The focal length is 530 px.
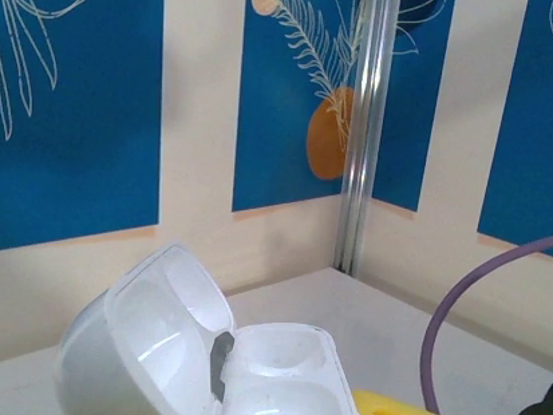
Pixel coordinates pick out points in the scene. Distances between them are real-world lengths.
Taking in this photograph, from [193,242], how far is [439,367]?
37.7cm

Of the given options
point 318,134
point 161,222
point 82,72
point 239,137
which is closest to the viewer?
point 82,72

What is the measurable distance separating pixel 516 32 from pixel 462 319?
44.3 cm

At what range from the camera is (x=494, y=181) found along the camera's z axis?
0.791 meters

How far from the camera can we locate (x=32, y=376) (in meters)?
0.571

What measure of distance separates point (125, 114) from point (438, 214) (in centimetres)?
51.9

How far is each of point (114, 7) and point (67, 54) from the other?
0.253 ft

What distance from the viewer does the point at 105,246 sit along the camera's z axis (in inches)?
26.44

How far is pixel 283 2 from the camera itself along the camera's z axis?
763 millimetres

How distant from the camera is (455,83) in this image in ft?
2.687

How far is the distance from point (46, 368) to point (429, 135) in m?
0.653

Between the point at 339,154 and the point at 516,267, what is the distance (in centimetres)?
34.5

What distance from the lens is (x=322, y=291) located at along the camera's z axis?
0.856m

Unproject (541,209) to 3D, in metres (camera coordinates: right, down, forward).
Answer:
(0.376, 0.003, 0.743)

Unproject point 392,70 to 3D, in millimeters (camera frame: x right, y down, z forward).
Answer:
(198, -232, 900)

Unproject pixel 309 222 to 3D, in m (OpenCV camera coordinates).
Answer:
(0.059, 0.028, 0.932)

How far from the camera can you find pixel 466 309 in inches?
33.27

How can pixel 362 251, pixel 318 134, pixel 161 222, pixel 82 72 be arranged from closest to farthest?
1. pixel 82 72
2. pixel 161 222
3. pixel 318 134
4. pixel 362 251

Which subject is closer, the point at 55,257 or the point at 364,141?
the point at 55,257

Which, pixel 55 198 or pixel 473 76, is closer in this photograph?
pixel 55 198

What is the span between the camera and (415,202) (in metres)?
0.898

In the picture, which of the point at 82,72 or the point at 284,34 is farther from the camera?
the point at 284,34

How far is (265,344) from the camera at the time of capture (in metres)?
0.084
